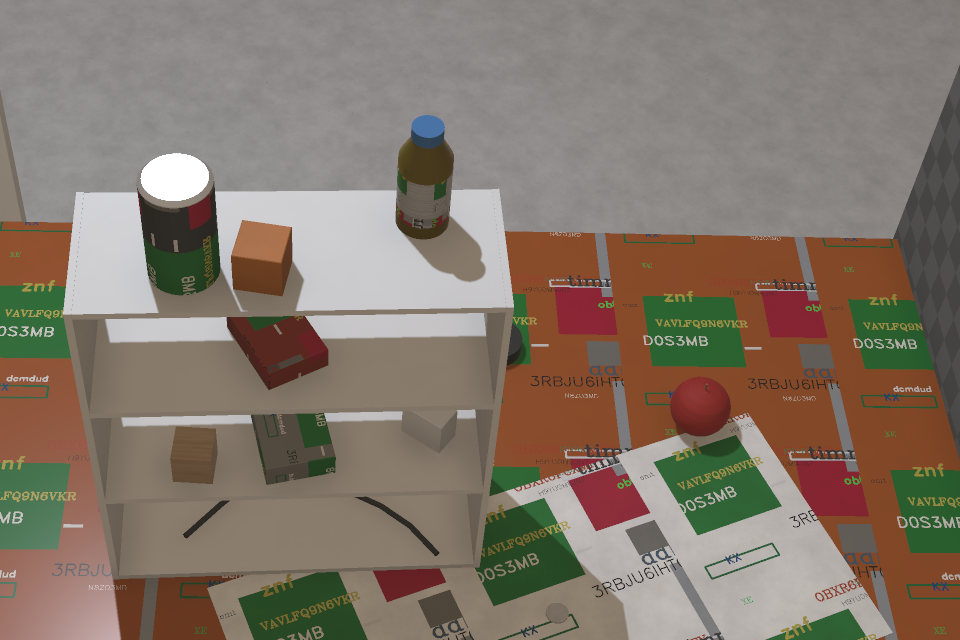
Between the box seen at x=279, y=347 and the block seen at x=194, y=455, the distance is 0.5 feet.
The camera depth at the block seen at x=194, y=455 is 5.5 feet.
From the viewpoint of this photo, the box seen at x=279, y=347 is 5.3 feet away.
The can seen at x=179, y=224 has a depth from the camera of 4.6 feet.
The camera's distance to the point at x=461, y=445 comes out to 5.8 feet.
